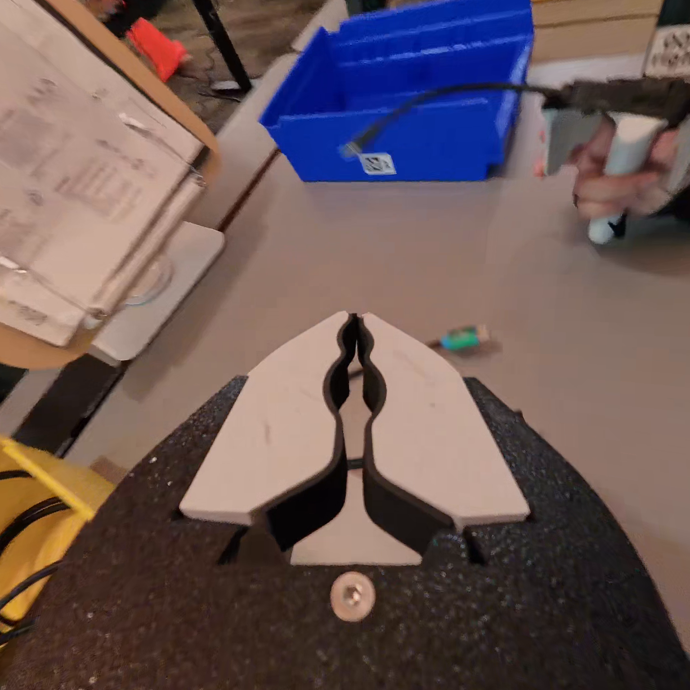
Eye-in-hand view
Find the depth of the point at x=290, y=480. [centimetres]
7 centimetres
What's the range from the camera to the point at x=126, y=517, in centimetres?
6 centimetres
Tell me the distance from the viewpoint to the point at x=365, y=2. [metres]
0.68 metres
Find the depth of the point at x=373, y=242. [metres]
0.44 metres
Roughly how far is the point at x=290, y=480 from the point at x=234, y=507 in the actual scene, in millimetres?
11 millimetres
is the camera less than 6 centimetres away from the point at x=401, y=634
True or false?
true
